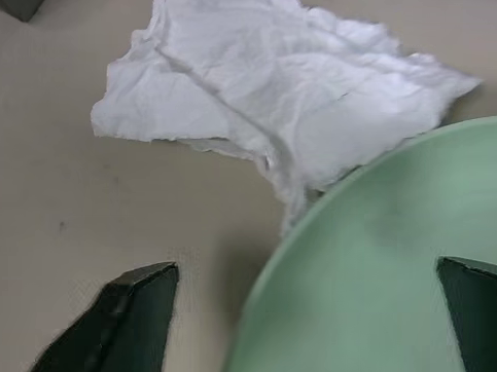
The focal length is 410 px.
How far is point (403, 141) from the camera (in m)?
0.132
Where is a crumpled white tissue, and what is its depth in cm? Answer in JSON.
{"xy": [276, 81], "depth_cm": 13.7}
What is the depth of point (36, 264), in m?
0.133
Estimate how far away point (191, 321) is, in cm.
12.7
